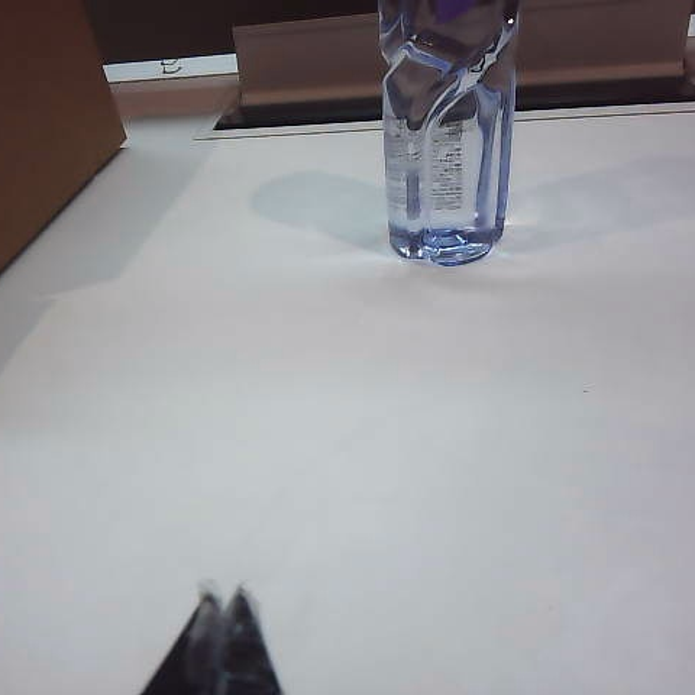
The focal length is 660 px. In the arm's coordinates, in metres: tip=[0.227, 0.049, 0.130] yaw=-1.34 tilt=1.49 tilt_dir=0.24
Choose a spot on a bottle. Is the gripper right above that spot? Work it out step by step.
Bottle: at (445, 131)
Spot straight below the gripper: below the picture
Offset right in the picture ≈ 0.074 m
Offset up in the picture ≈ 0.252 m
Picture right, in the arm's axes = (cos(yaw), sin(yaw)) = (cos(-1.34), sin(-1.34)) = (0.229, -0.973)
Picture up, in the arm's axes = (-sin(yaw), cos(yaw)) = (0.973, 0.229)
Move = offset right × picture right + offset up × picture up = 0.074 × (0.229, -0.973) + 0.252 × (0.973, 0.229) = (0.262, -0.014) m
Goal = tip + move = (0.227, 0.049) + (0.262, -0.014) = (0.489, 0.035) m
Length of the move = √(0.262² + (-0.014)²) = 0.262 m
Lined up (within 0.02 m)? 0.262 ≥ 0.02, so no
